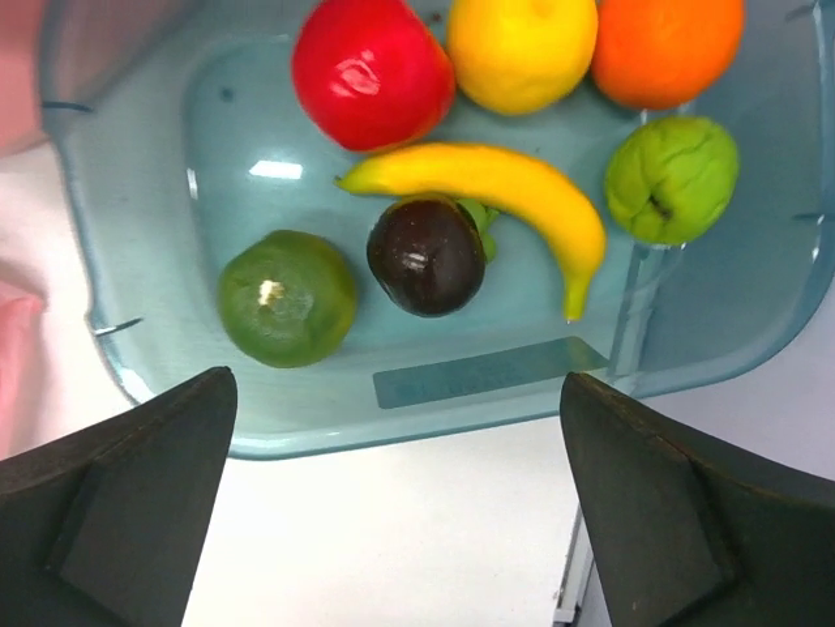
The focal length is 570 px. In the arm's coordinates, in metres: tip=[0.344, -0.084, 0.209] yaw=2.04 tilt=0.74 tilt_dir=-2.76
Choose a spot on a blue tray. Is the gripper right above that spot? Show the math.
Blue tray: pixel (446, 418)
Where the gripper would land: (372, 296)
Error right in the image ≈ 0.033 m
Error up in the image ≈ -0.052 m
Image right, in the arm's axes = (cos(yaw), sin(yaw)) = (cos(2.04), sin(2.04)) = (-0.452, 0.892)
Image up, in the arm's axes = (-sin(yaw), cos(yaw)) = (-0.892, -0.452)
Move = error right × image right + error up × image up = 0.033 × (-0.452, 0.892) + (-0.052) × (-0.892, -0.452) = (0.031, 0.053) m
Goal = tip + move = (0.344, -0.084) + (0.031, 0.053) = (0.375, -0.031) m
Distance to move = √(0.031² + 0.053²) = 0.061 m
Lined up (within 0.02 m)? 0.061 ≥ 0.02, so no
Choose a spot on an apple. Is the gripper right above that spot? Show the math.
Apple: pixel (371, 72)
Where the gripper would land: (372, 296)
Error right in the image ≈ -0.003 m
Error up in the image ≈ 0.111 m
Image right, in the arm's axes = (cos(yaw), sin(yaw)) = (cos(2.04), sin(2.04)) = (-0.452, 0.892)
Image up, in the arm's axes = (-sin(yaw), cos(yaw)) = (-0.892, -0.452)
Move = error right × image right + error up × image up = -0.003 × (-0.452, 0.892) + 0.111 × (-0.892, -0.452) = (-0.098, -0.053) m
Goal = tip + move = (0.344, -0.084) + (-0.098, -0.053) = (0.246, -0.137) m
Distance to move = √((-0.098)² + (-0.053)²) = 0.111 m
Lined up (within 0.02 m)? 0.111 ≥ 0.02, so no
